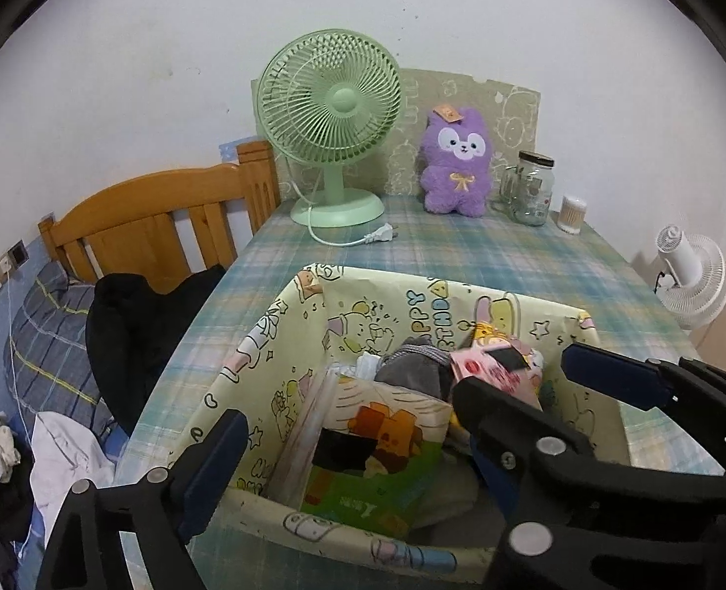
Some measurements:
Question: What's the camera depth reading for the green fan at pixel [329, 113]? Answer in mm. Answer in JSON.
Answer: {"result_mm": 347}

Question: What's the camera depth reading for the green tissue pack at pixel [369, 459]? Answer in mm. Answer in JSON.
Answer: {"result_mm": 112}

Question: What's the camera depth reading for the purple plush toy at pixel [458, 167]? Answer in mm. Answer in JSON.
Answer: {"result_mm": 490}

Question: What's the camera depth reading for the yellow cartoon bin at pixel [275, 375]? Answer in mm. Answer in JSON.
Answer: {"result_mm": 161}

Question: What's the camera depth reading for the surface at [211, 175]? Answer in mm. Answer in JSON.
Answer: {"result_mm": 575}

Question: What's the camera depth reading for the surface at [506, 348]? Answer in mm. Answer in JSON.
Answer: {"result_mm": 152}

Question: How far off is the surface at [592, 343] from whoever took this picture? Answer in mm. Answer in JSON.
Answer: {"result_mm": 141}

